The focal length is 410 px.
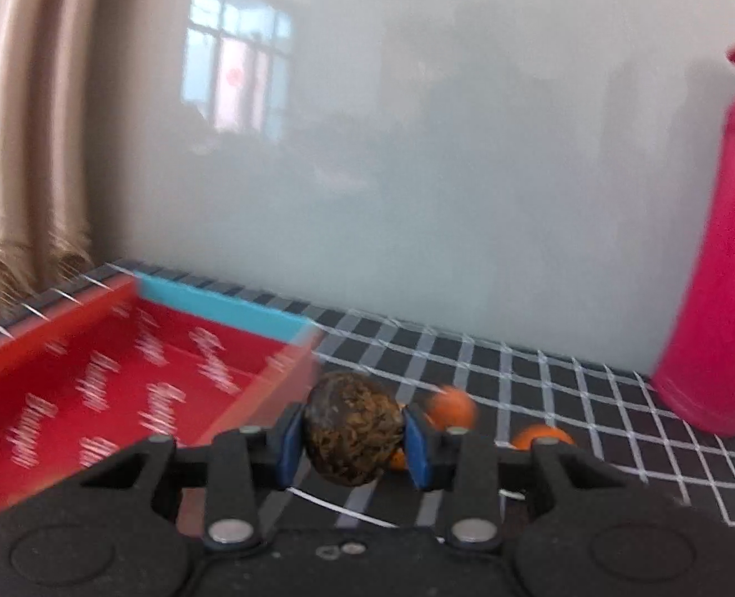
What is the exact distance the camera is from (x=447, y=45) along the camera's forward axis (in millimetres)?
357

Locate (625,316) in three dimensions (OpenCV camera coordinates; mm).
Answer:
(284, 17, 391)

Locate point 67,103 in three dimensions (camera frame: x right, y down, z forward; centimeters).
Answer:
(-40.8, -27.5, 40.9)

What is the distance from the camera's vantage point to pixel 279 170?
1.473 feet

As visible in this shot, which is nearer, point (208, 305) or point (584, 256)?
point (208, 305)

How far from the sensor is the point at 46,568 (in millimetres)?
35

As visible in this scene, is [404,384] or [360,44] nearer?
[404,384]

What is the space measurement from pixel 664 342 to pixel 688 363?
0.08 m

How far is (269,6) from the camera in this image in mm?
384

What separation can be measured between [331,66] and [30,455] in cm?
44.1

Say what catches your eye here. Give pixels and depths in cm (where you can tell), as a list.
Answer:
- dark round fruit (353, 432)
- red box (87, 382): 25.1 cm

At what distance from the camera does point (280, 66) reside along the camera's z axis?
407 millimetres

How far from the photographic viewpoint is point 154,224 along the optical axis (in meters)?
0.52

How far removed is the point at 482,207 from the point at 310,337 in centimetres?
24.1

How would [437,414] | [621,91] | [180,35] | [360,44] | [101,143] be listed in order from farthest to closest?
[101,143], [180,35], [360,44], [621,91], [437,414]

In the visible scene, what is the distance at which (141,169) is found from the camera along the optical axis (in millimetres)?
499

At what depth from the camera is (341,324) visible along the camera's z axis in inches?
15.85

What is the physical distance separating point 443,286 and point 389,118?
18.6 centimetres
